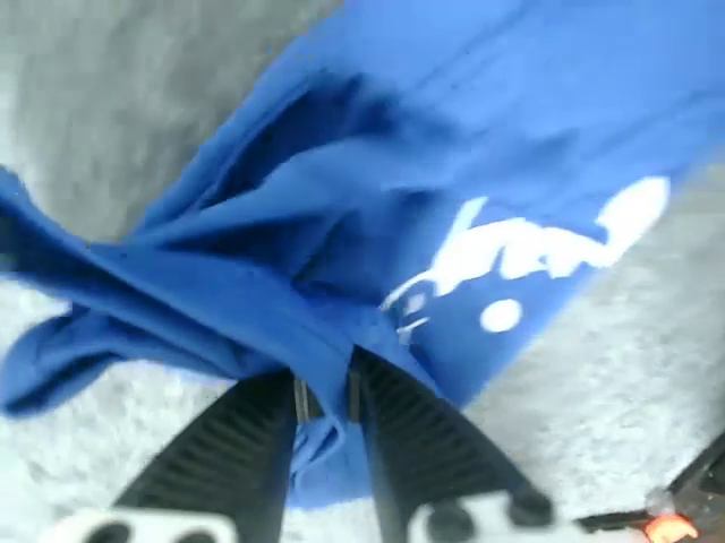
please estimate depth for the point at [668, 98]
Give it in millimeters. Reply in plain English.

The depth of the point at [668, 98] is 142 mm.

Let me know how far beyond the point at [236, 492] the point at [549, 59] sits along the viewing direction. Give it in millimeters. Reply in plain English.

With the point at [236, 492] set to zero depth, the point at [549, 59] sits at 52 mm.

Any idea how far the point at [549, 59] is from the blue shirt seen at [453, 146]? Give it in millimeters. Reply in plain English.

As the crow flies, the point at [549, 59] to the blue shirt seen at [453, 146] is 33 mm.

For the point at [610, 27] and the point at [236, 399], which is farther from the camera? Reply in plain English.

Out of the point at [610, 27] and the point at [236, 399], the one further from the camera is the point at [610, 27].

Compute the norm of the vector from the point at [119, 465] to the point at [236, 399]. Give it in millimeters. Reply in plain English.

The distance from the point at [119, 465] to the point at [236, 399] is 147 mm.

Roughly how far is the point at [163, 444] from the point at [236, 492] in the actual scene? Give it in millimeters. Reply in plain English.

The segment joining the point at [163, 444] and the point at [236, 492] has a length of 146 mm.

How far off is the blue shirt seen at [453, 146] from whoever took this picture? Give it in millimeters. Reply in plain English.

The image puts the blue shirt seen at [453, 146] at a depth of 143 mm.

